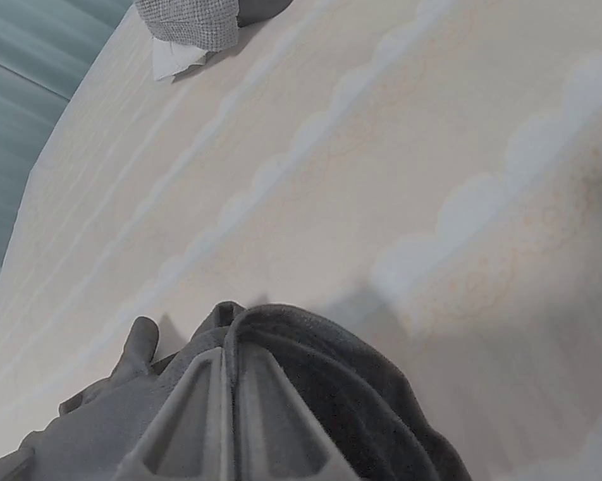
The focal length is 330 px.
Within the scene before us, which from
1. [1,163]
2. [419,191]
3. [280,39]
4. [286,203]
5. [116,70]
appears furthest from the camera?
[1,163]

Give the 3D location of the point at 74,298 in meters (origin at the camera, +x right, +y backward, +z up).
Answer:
(-0.224, -0.282, -0.068)

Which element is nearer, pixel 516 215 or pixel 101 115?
pixel 516 215

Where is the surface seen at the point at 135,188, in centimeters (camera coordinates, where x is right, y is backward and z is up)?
(-14.4, -25.9, 4.3)

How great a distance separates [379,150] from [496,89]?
0.159 ft

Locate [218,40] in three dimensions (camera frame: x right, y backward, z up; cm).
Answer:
(-5.3, -19.6, 13.8)

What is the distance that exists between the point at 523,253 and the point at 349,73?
10.7 cm

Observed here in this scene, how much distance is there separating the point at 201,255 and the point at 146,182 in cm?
11.6

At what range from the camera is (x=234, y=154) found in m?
0.182

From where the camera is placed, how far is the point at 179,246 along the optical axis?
19.0cm

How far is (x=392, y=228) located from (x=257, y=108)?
0.370ft

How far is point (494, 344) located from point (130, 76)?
1.724ft

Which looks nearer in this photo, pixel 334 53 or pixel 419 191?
pixel 419 191

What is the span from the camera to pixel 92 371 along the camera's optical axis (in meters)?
0.217

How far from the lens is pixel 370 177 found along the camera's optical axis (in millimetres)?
125

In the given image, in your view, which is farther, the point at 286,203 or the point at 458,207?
the point at 286,203

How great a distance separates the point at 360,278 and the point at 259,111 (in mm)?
115

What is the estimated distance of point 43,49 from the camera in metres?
0.982

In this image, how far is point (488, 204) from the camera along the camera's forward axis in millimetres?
98

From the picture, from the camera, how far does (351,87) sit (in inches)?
5.57

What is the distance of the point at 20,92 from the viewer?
1071 millimetres

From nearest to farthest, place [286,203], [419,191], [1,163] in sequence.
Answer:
[419,191] < [286,203] < [1,163]

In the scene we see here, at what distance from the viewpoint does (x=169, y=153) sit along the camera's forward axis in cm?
23.5
